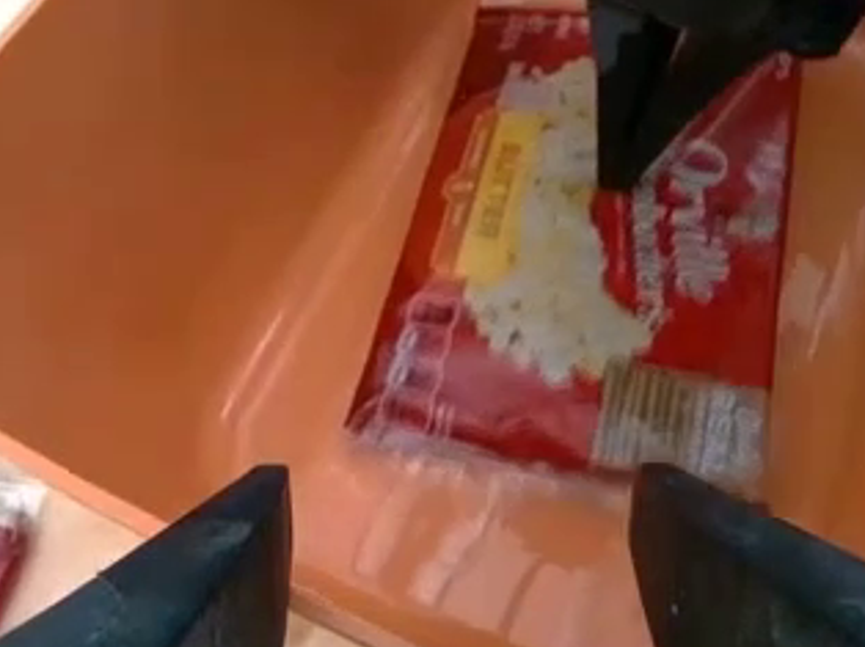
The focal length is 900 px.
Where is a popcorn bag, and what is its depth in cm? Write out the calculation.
Pixel: (577, 326)
Endpoints: (413, 217), (779, 269)
Size in pixels = √((779 - 413)² + (269 - 217)²) = 370 px
True size ≈ 10.2 cm
Distance from the camera = focal length × true size / size in pixels = 900 × 10.2 / 370 = 24.8 cm
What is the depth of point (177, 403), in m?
0.230
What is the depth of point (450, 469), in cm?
22.8
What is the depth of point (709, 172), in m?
0.257
